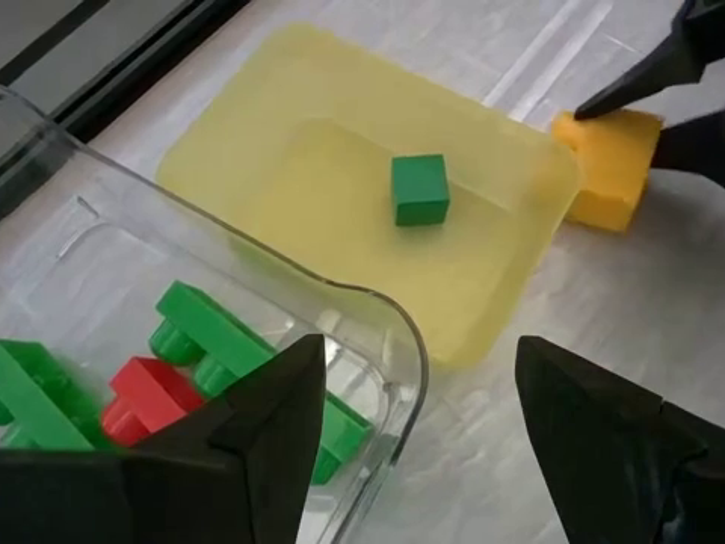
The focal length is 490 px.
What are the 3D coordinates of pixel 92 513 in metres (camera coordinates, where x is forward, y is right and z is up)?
(0.036, -0.020, -0.018)

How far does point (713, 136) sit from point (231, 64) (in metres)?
0.308

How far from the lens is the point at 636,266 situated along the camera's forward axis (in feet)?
0.947

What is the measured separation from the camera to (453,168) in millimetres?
305

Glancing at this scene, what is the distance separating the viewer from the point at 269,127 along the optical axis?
323mm

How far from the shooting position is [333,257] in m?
0.300

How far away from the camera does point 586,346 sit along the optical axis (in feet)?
0.901

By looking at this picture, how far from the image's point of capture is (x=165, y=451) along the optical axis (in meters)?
0.060

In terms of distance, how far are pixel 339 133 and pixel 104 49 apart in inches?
7.41

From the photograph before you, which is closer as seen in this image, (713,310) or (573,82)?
(713,310)

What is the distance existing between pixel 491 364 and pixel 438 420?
43mm

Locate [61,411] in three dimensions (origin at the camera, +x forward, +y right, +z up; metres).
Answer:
(0.236, -0.147, -0.068)

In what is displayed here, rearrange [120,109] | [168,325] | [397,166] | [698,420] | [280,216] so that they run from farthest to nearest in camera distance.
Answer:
[120,109] → [280,216] → [397,166] → [168,325] → [698,420]

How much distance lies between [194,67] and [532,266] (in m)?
0.277

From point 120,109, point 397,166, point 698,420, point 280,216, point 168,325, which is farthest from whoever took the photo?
point 120,109

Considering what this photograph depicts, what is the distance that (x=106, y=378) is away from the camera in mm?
282

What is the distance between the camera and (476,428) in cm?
26.4

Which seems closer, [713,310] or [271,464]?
[271,464]

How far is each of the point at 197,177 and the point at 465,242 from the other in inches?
6.45

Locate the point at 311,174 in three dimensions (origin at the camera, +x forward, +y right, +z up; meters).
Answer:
(0.320, -0.033, 0.064)

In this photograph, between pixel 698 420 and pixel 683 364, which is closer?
pixel 698 420

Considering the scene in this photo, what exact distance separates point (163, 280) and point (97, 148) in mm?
119

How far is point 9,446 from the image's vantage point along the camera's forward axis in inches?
9.54
